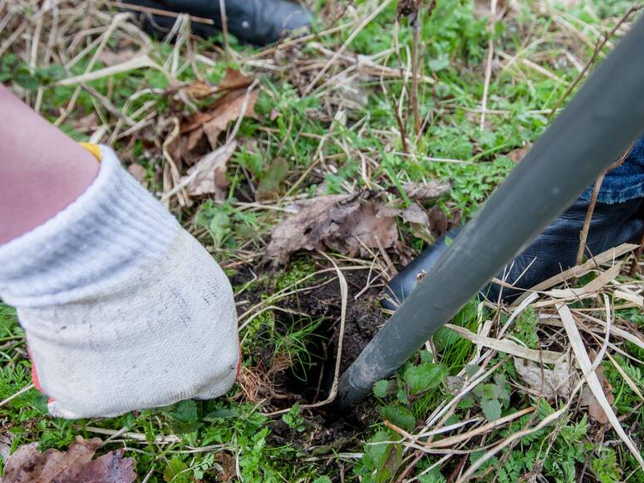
From the viewpoint of this photo, the brown oak leaf located at 339,226 is 57.1 centimetres away.
The longest visible dimension of the brown oak leaf located at 339,226 is 15.0 centimetres.
The camera is separated from the black leather boot located at 538,252 by 52.9 centimetres.
